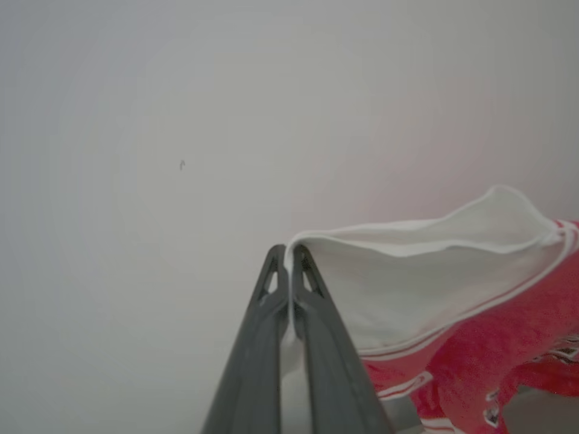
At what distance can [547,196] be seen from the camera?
349mm

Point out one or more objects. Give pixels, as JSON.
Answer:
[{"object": "white sleeve", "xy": [418, 283]}, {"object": "garment", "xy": [508, 313]}]

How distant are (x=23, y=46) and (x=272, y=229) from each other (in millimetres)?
302

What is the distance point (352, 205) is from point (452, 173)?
0.117m

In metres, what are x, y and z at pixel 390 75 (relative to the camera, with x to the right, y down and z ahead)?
(0.099, -0.138, 0.291)

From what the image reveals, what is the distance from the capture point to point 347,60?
0.968 ft

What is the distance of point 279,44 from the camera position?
11.34 inches

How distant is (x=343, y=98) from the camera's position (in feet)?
1.006

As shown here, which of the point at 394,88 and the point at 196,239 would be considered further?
the point at 196,239

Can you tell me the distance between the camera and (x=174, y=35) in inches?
10.98

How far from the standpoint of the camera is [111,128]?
29.7 centimetres

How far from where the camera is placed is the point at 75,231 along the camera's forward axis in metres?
0.323

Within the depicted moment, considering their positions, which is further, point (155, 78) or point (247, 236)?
point (247, 236)

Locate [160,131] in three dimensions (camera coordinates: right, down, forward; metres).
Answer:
(-0.131, -0.087, 0.302)

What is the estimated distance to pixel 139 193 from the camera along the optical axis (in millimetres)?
320

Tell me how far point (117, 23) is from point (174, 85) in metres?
0.075

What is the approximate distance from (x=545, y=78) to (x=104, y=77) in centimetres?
42.2
